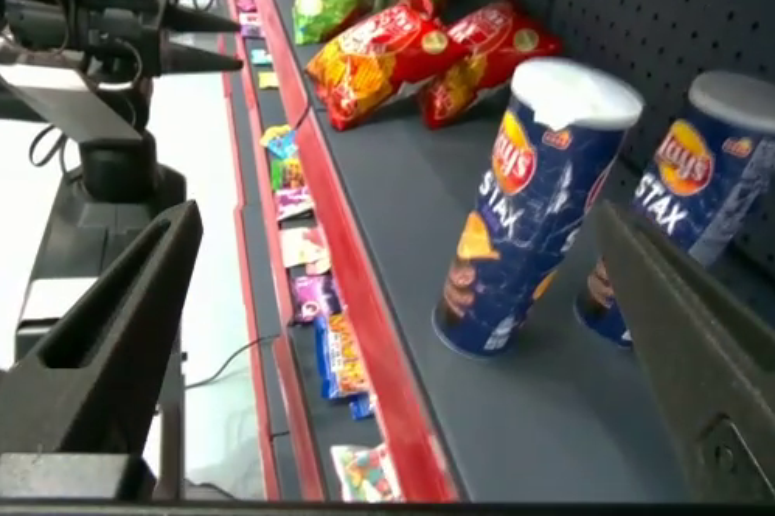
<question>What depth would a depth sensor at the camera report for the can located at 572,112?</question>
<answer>Depth: 25 centimeters.</answer>
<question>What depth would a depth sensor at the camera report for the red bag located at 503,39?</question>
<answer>Depth: 66 centimeters.</answer>
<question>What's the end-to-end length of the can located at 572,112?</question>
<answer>Around 21 centimeters, longest side.</answer>
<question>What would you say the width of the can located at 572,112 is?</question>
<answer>7 centimeters or so.</answer>
